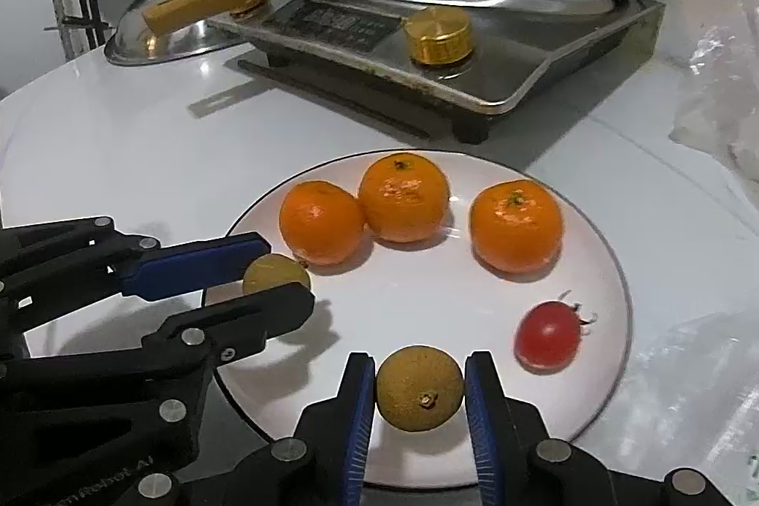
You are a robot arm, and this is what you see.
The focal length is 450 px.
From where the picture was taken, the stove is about 0.28 m away.
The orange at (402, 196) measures 0.04 m across.
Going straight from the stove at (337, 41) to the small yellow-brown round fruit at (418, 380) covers 0.25 m.
